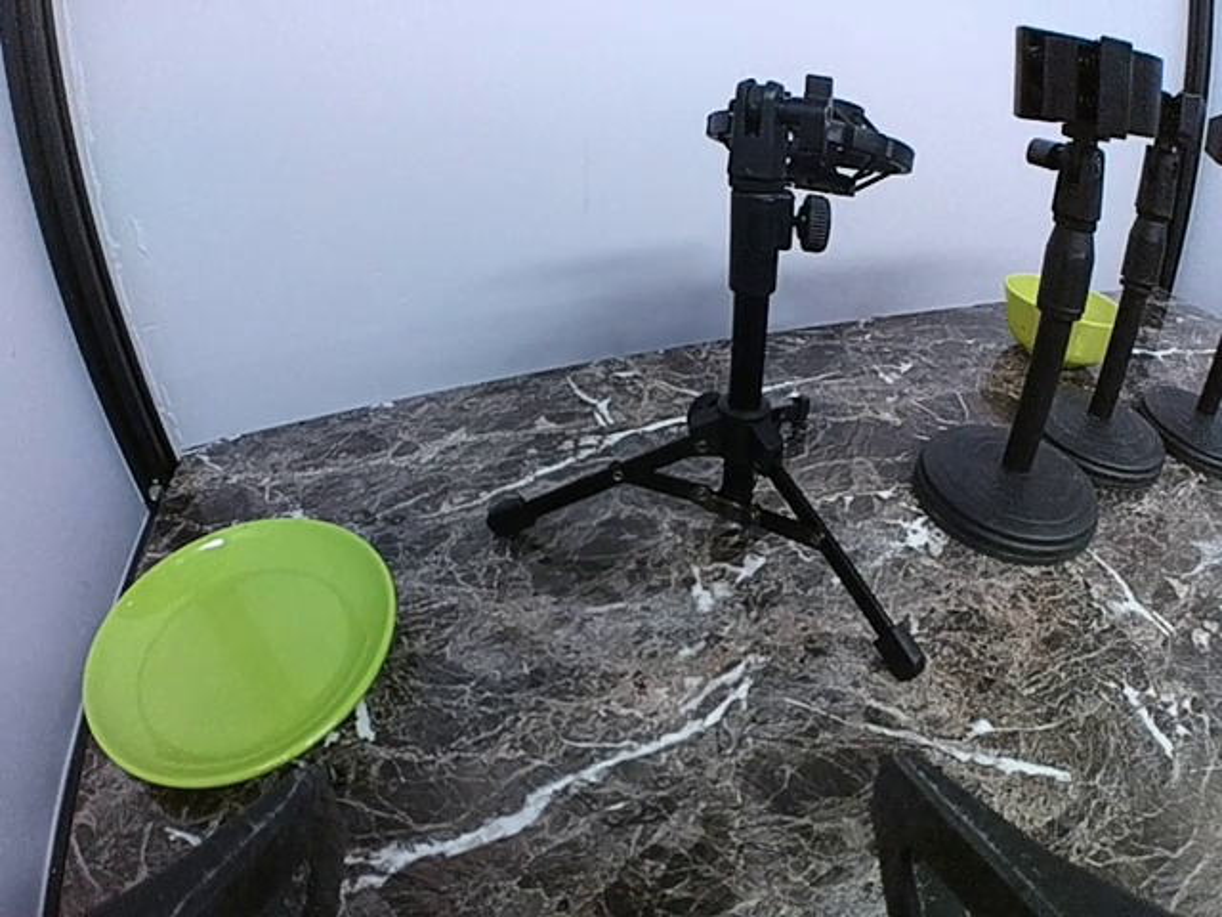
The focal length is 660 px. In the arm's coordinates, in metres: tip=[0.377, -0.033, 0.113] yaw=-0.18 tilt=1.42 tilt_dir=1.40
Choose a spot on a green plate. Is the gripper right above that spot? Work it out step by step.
Green plate: pixel (239, 650)
Where the gripper would land: below the image
Offset right in the image ~ -0.161 m
Offset up in the image ~ 0.112 m
Image right, in the arm's axes = (cos(yaw), sin(yaw)) = (cos(-0.18), sin(-0.18)) = (0.984, -0.179)
Image up, in the arm's axes = (-sin(yaw), cos(yaw)) = (0.179, 0.984)
Move = offset right * image right + offset up * image up = -0.161 * (0.984, -0.179) + 0.112 * (0.179, 0.984) = (-0.138, 0.139) m
New position = tip + move = (0.377, -0.033) + (-0.138, 0.139) = (0.239, 0.106) m
Length of the move = sqrt((-0.138)**2 + 0.139**2) = 0.196 m
Lined up (within 0.02 m)? 0.196 >= 0.02, so no
